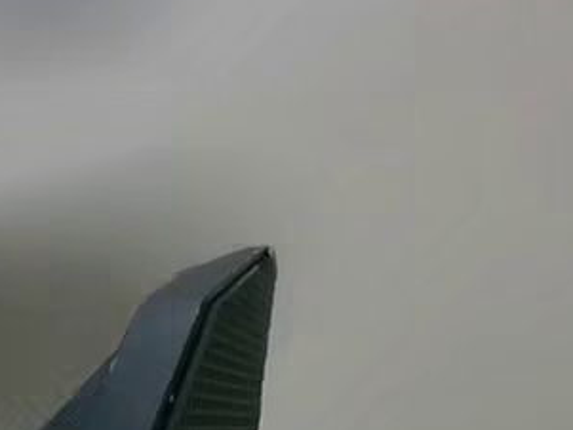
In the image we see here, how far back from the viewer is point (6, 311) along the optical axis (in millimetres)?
236

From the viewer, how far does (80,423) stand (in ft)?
0.22

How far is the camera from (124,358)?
73 mm

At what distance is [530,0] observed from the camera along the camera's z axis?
29.6 cm

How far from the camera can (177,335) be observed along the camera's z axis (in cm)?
7.4

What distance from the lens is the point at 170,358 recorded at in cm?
7.1

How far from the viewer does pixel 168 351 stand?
0.07m
